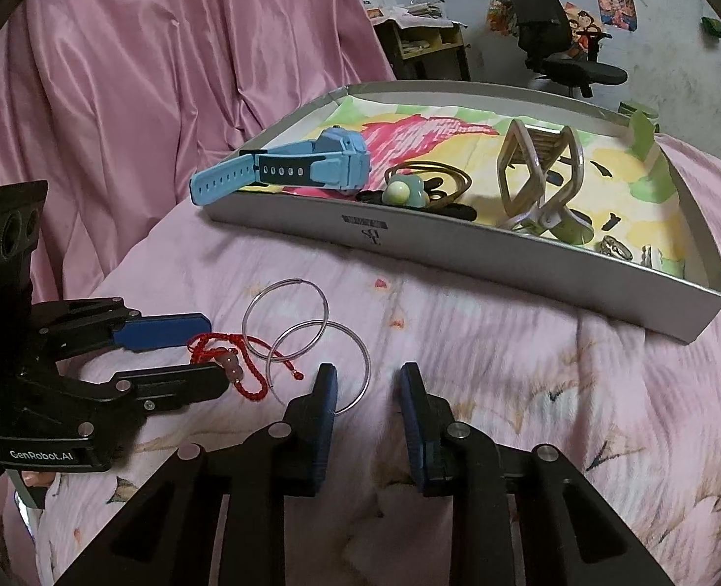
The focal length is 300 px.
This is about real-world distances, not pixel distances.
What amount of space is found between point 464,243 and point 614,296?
6.8 cm

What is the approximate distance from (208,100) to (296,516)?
85.8cm

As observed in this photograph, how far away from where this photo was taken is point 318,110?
0.297 m

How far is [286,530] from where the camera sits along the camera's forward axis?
7.3 cm

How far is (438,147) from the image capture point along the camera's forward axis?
0.212 metres

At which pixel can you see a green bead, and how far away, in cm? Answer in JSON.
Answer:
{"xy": [402, 192], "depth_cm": 14.0}

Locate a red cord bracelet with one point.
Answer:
[236, 365]

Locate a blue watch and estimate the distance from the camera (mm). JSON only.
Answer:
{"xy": [312, 160], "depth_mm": 158}

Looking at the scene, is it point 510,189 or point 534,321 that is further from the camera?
point 510,189

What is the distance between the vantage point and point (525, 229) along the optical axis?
111 mm

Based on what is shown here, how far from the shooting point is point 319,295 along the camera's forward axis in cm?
13.7

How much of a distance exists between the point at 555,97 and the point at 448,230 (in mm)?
258

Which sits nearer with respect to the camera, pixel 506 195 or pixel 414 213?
pixel 414 213

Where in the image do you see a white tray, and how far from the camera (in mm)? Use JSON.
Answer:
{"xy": [460, 255], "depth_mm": 121}

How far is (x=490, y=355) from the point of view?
10.1 centimetres

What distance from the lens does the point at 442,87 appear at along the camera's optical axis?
0.269 metres

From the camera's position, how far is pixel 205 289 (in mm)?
157

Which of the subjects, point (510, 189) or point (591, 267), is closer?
point (591, 267)

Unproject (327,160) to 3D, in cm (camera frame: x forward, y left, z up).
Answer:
(15.9, 1.9, 7.5)

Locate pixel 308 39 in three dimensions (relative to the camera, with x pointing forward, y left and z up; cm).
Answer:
(64.6, 15.7, 74.8)

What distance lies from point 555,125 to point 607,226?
16.6cm
